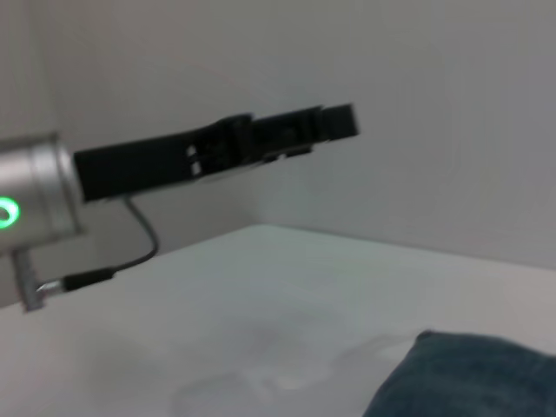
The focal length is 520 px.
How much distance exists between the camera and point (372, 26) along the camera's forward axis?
57.1 centimetres

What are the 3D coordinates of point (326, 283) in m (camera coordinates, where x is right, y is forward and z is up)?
(0.045, 0.562, -0.079)

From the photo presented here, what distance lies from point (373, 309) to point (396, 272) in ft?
0.301

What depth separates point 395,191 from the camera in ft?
2.034

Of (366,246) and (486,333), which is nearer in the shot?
(486,333)

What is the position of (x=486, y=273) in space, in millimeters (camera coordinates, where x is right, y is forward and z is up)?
(201, 525, -63)

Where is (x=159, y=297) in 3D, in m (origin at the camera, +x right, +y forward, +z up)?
(-0.143, 0.604, -0.101)

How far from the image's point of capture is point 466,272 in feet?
1.747

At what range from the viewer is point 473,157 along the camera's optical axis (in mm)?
527

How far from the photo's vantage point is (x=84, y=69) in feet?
3.786

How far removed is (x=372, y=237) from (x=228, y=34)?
1.176 ft

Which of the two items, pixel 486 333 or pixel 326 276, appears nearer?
pixel 486 333

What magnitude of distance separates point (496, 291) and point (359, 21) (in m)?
0.318

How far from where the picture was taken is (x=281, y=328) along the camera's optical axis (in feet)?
1.555

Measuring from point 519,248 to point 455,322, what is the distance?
140 mm

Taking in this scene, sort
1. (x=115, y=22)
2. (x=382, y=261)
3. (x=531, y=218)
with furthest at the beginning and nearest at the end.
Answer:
(x=115, y=22) → (x=382, y=261) → (x=531, y=218)

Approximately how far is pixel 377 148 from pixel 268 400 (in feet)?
1.136

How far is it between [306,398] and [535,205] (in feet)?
0.945

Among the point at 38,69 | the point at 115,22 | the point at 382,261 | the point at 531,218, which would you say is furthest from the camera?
the point at 38,69

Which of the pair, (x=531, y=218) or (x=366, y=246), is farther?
(x=366, y=246)

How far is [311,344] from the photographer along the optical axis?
435 mm

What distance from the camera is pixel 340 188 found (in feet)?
2.268

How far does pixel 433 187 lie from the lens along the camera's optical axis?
22.71 inches
